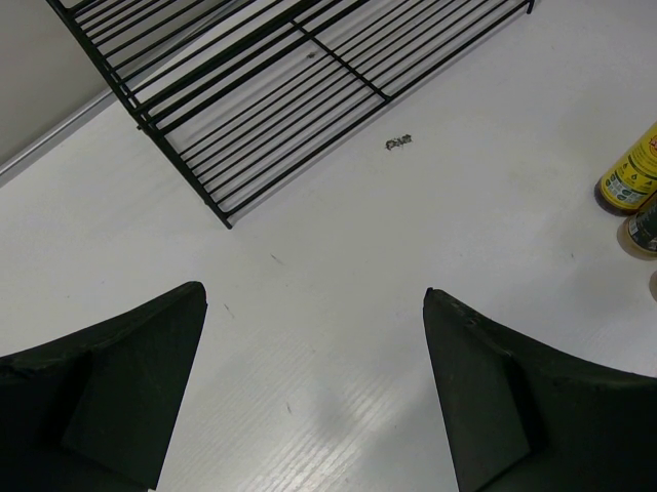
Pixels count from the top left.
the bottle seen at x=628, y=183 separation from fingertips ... 316 mm
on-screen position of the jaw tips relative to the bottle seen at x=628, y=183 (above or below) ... below
